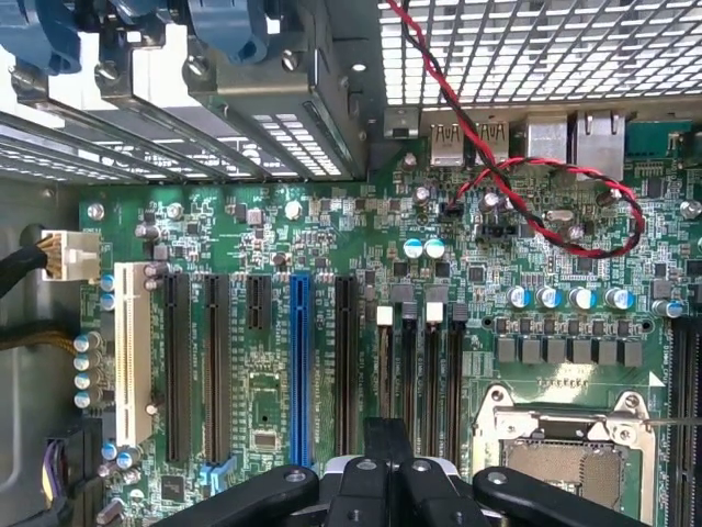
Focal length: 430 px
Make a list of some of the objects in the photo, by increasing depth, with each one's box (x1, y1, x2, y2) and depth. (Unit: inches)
- blue plastic latch: [189, 0, 269, 64]; 3.1 in
- blue plastic latch: [0, 0, 80, 75]; 3.2 in
- red and black cable: [387, 0, 645, 259]; 4.1 in
- silver capacitor: [652, 300, 684, 318]; 7.1 in
- silver capacitor: [478, 192, 500, 213]; 7.1 in
- black expansion slot: [668, 317, 702, 527]; 7.2 in
- black memory slot: [445, 322, 465, 470]; 7.5 in
- black memory slot: [422, 325, 441, 457]; 7.5 in
- black expansion slot: [335, 277, 359, 455]; 7.6 in
- black memory slot: [400, 319, 417, 451]; 7.6 in
- blue expansion slot: [290, 274, 314, 468]; 7.7 in
- black memory slot: [378, 327, 395, 418]; 7.7 in
- white PCI slot: [114, 262, 152, 447]; 7.8 in
- black expansion slot: [246, 276, 272, 329]; 7.8 in
- white power connector: [42, 229, 100, 282]; 7.8 in
- silver capacitor: [134, 224, 161, 240]; 7.8 in
- black expansion slot: [204, 274, 231, 464]; 8.0 in
- black expansion slot: [163, 273, 192, 462]; 8.0 in
- green motherboard: [80, 142, 702, 527]; 8.1 in

